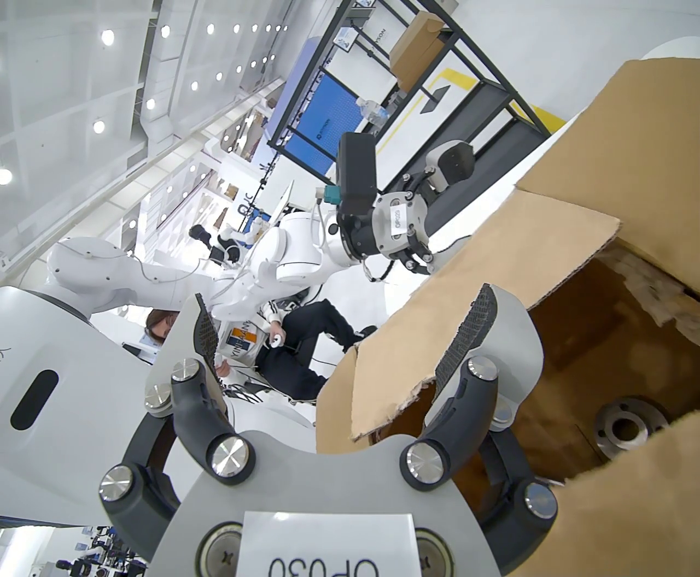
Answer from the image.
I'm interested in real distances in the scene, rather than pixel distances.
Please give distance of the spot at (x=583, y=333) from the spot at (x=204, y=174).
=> 6.04 m
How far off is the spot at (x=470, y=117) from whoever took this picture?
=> 1.15 m
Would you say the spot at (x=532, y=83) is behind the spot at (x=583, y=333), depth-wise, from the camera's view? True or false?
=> True
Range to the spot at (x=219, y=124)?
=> 5.08 m
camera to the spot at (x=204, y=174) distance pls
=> 5.14 m
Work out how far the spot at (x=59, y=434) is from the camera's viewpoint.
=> 0.29 m
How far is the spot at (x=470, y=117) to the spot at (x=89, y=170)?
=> 5.30 m
